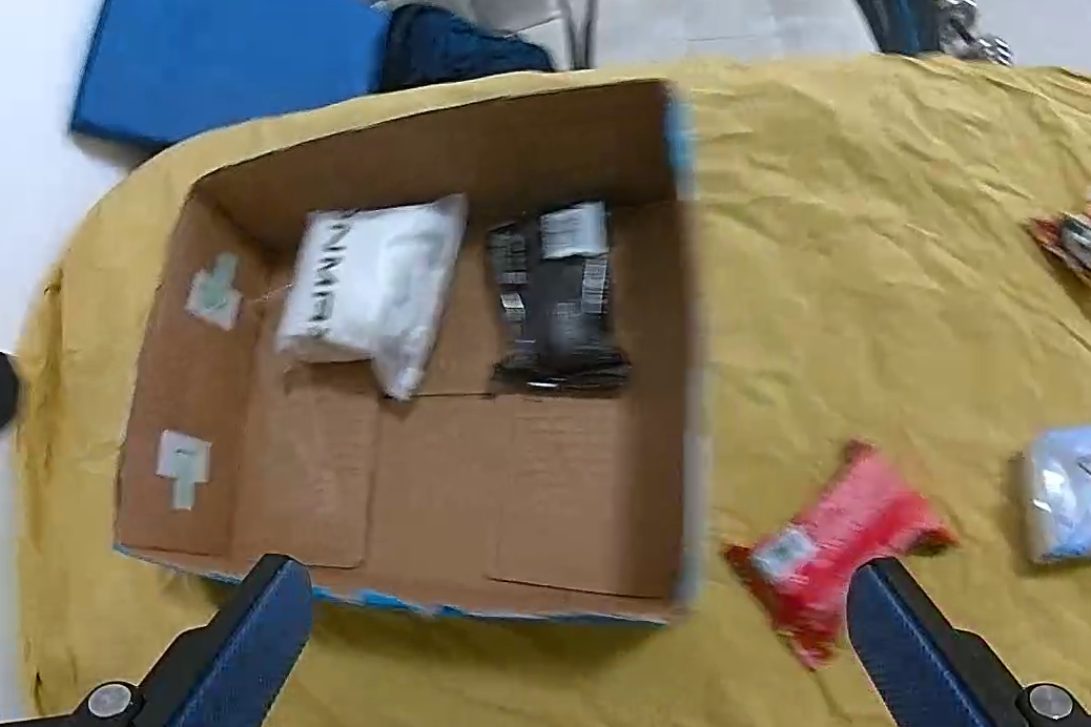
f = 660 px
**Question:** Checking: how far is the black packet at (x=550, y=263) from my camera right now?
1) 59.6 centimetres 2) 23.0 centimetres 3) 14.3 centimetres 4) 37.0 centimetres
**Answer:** 4

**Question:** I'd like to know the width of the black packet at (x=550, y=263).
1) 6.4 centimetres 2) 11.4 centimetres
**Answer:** 1

